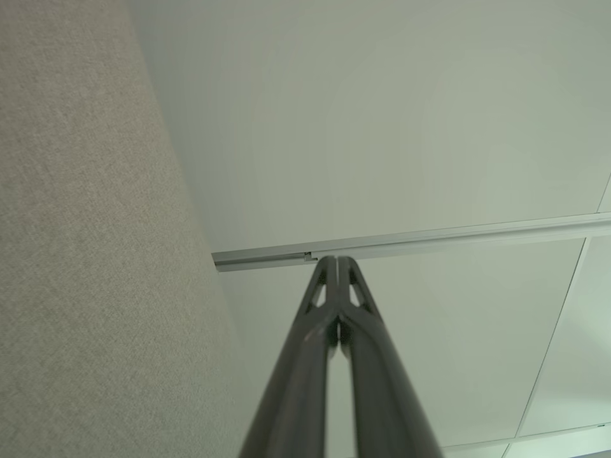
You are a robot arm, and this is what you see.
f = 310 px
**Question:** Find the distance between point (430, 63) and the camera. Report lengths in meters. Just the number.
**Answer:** 0.620

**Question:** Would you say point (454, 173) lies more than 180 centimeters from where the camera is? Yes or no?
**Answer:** no

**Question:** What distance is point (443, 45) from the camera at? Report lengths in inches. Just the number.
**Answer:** 23.8

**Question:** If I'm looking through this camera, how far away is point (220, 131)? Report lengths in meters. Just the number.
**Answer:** 0.700

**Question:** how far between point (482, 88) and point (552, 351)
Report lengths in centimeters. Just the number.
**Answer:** 100.3

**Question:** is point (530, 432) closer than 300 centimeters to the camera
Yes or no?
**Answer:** yes

